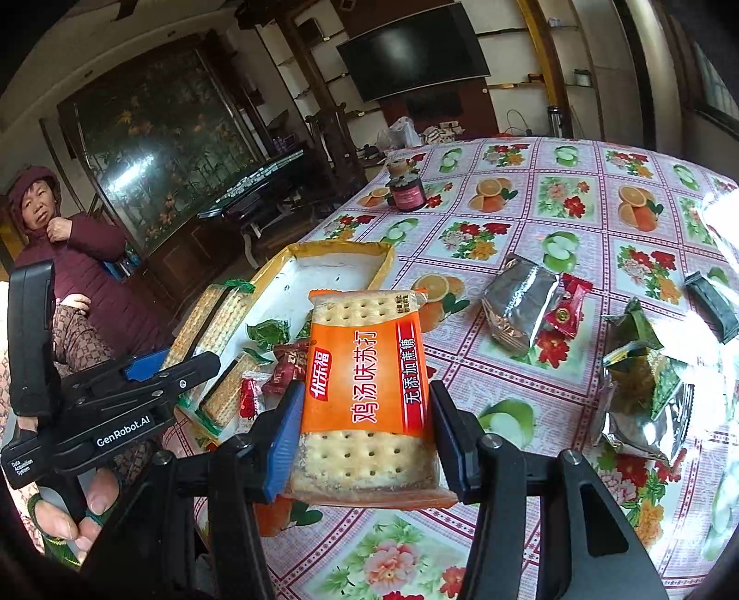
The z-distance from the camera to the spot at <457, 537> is 13 cm.
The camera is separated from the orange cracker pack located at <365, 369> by 12 cm.
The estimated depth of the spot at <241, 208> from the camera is 148 cm.
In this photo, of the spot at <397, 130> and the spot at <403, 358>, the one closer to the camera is the spot at <403, 358>.
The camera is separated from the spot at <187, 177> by 230 cm.
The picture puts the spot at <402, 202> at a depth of 46 cm.
